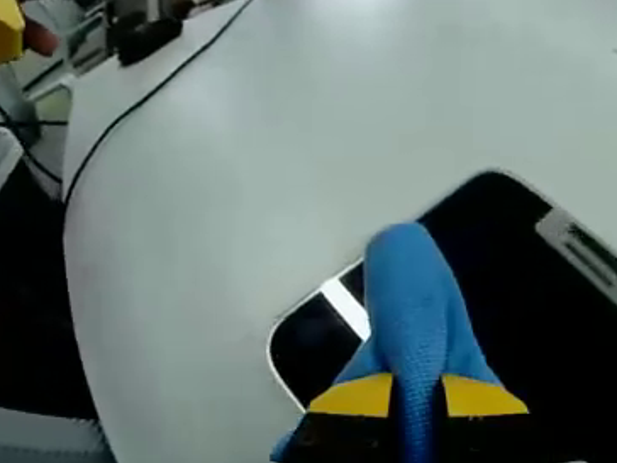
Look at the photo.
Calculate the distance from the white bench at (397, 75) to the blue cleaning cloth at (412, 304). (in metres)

0.210 metres.

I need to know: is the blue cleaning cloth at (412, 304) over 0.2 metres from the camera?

No.

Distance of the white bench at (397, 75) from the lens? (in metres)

0.259 metres.

